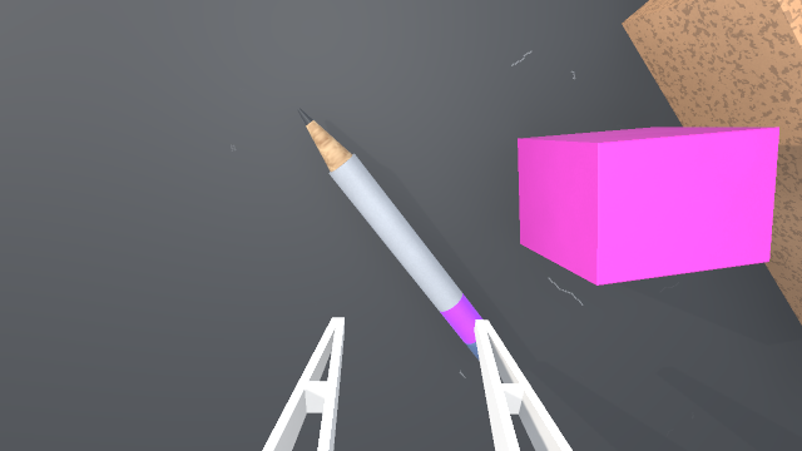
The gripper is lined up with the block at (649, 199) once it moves 7.6 centimeters to the right and 3.6 centimeters up.
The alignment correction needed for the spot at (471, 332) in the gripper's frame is 2.7 centimeters to the right and 3.6 centimeters down.
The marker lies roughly 4.5 centimeters from the fingertips.
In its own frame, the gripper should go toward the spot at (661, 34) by 9.9 centimeters to the right and 7.3 centimeters up.
